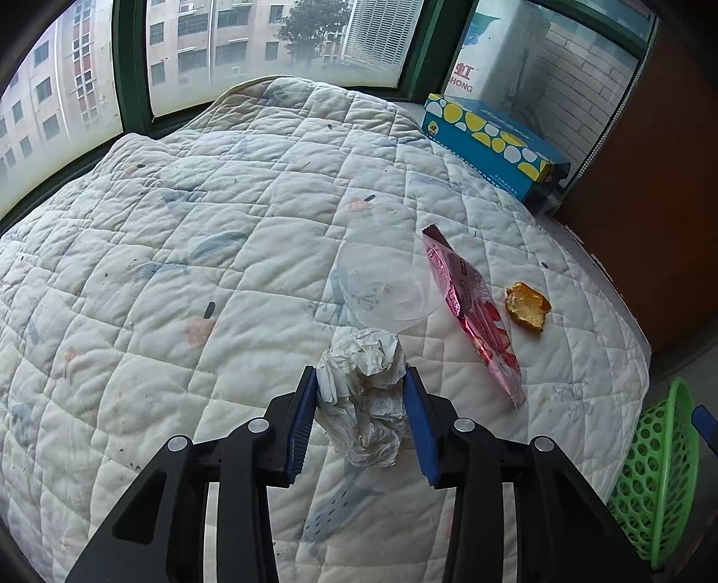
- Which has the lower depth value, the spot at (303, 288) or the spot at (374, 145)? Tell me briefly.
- The spot at (303, 288), I think.
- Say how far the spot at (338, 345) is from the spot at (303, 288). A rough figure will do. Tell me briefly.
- Best guess: 8 cm.
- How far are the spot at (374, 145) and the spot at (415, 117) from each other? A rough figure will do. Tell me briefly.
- Close to 25 cm.
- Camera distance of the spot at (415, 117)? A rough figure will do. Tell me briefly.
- Around 47 cm.
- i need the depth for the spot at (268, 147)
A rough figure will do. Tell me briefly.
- That's 29 cm.
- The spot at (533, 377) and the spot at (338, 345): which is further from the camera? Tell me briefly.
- The more distant is the spot at (533, 377).
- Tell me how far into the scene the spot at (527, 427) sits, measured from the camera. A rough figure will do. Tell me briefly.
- 16 cm from the camera.
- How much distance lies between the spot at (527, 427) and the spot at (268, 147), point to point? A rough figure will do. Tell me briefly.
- Looks like 40 cm.
